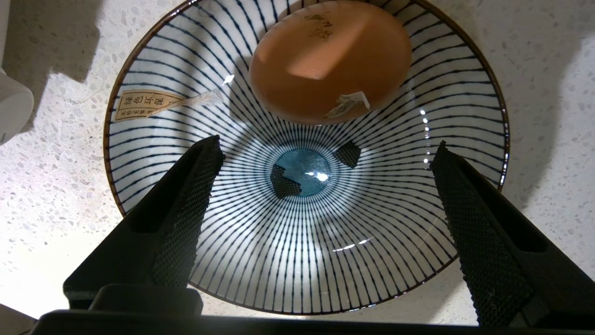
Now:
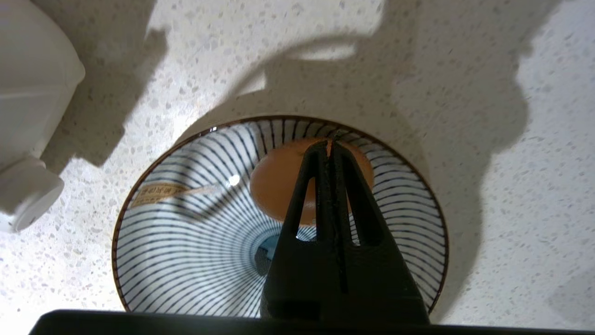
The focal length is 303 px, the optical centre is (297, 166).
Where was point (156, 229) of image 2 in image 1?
[155, 150]
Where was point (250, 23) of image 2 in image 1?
out of view
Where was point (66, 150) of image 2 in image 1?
[41, 64]
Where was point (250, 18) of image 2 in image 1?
out of view
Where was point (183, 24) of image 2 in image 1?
out of view
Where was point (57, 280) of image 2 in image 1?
[73, 212]
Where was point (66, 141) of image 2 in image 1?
[38, 52]
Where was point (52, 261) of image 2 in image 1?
[63, 193]
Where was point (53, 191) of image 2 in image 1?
[11, 99]
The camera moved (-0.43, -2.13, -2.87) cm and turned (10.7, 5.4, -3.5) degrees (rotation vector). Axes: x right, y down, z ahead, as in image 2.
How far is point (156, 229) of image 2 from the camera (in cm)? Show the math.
In image 1: (155, 150)
Lens distortion: small
With the camera's turn undone = (155, 150) rotated by (-10.7, -5.4, 3.5) degrees = (117, 197)
Shift in x = 117 − 156 = -39 px
Pixels from centre = 117 − 297 = -180 px
Depth = (focal length × move right − pixels from centre × move ahead) ÷ shift = (303 × (-0.43) − (-180) × (-2.87)) ÷ (-39) = (-130.29 − 516.6) ÷ (-39) = -646.89 ÷ (-39) = 16.6 cm
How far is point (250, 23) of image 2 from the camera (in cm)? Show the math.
In image 1: out of view, so can't triangulate
Depth by eye ≈ 15.0 cm
